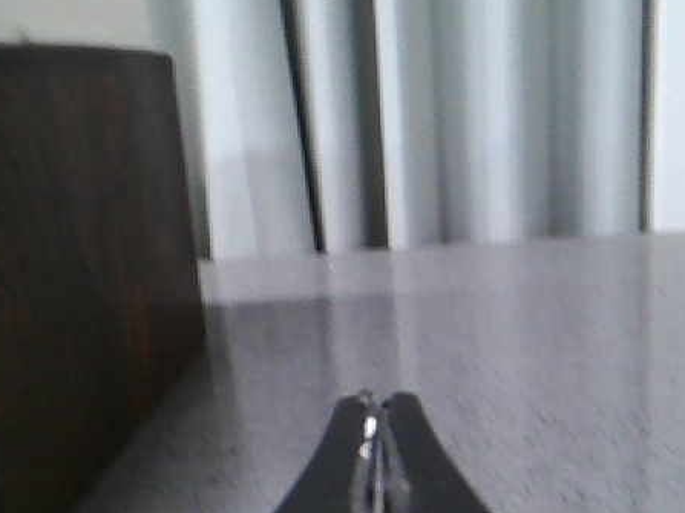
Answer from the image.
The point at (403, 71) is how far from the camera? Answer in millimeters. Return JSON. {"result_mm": 750}
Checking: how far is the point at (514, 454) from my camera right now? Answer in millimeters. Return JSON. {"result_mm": 361}
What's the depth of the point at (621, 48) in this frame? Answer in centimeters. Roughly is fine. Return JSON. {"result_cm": 72}
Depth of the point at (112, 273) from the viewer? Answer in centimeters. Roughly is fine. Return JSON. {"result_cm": 39}
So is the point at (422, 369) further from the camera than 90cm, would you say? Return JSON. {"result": false}
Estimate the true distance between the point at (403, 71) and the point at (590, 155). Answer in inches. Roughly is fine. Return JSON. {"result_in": 8}
